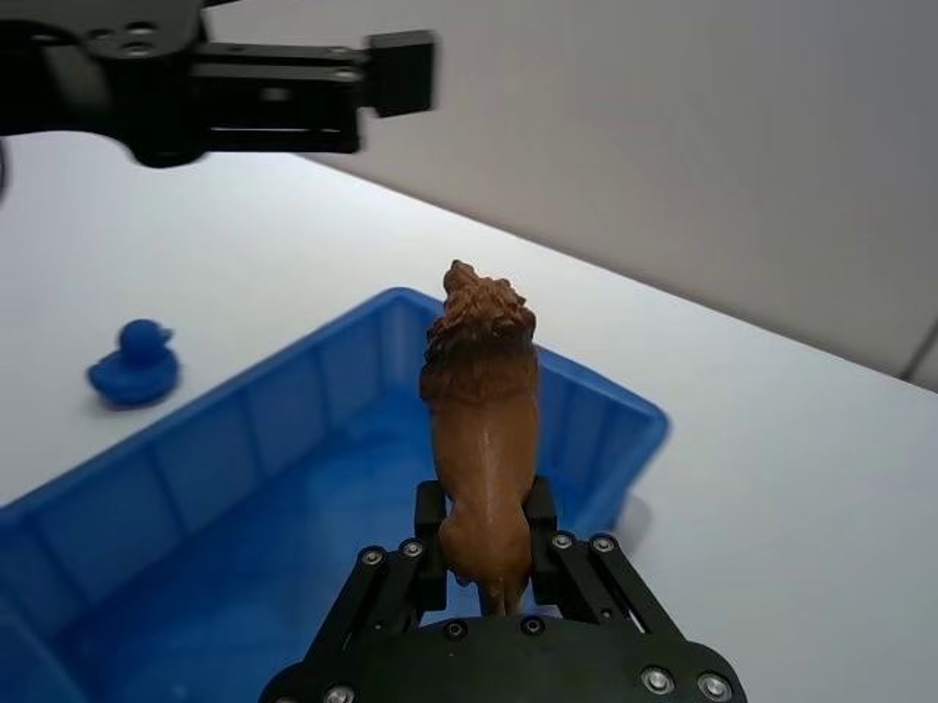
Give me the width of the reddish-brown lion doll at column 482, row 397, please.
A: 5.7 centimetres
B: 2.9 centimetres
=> B
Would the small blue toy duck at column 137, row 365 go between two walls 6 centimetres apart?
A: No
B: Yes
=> B
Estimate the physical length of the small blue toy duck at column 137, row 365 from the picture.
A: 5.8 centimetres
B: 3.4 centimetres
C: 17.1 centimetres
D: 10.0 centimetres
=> A
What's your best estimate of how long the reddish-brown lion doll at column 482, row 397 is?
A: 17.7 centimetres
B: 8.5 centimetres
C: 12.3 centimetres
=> B
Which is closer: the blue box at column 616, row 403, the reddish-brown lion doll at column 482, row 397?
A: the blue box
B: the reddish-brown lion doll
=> B
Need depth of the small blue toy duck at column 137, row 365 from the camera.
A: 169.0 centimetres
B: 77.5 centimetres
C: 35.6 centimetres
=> C
